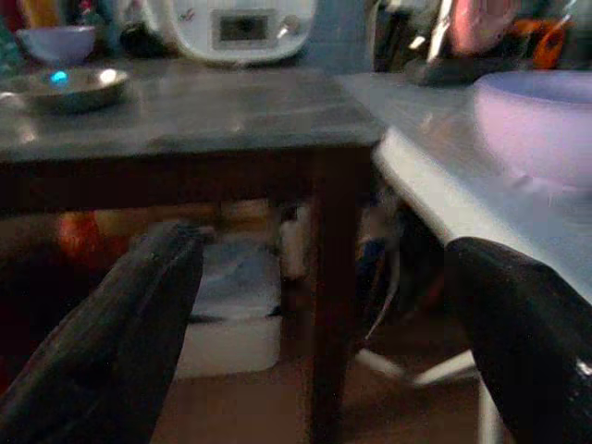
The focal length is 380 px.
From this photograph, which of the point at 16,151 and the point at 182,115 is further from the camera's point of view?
the point at 182,115

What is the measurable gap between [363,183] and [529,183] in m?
0.193

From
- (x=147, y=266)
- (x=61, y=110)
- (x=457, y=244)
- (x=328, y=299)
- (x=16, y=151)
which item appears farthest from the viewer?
(x=328, y=299)

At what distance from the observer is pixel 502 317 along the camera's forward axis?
77 mm

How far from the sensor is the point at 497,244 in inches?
3.56

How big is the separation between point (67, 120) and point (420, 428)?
91.3 cm

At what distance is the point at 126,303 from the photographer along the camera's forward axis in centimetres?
6.5

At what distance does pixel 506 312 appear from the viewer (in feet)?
0.249

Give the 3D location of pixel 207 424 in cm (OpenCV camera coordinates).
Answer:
(-21.4, 46.5, 85.2)

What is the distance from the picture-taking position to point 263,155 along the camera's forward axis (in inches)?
16.19

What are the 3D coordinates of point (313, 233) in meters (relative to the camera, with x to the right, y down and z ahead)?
(0.017, 0.015, 0.502)

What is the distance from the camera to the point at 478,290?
3.40 inches

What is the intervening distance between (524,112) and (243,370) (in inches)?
35.38

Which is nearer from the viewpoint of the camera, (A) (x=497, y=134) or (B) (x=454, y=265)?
(B) (x=454, y=265)

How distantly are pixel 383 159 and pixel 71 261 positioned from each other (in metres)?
0.918

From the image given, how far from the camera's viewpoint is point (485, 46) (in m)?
0.652

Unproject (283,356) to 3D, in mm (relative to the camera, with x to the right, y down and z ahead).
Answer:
(-47, 369, 1023)

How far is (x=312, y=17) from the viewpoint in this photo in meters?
0.733

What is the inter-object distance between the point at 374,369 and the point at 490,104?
33.41 inches

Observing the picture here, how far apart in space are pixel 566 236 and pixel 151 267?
0.855 ft

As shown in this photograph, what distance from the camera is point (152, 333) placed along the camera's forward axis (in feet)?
0.224

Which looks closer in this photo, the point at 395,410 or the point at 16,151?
the point at 16,151

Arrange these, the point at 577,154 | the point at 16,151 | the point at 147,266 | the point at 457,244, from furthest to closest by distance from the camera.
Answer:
1. the point at 16,151
2. the point at 577,154
3. the point at 457,244
4. the point at 147,266
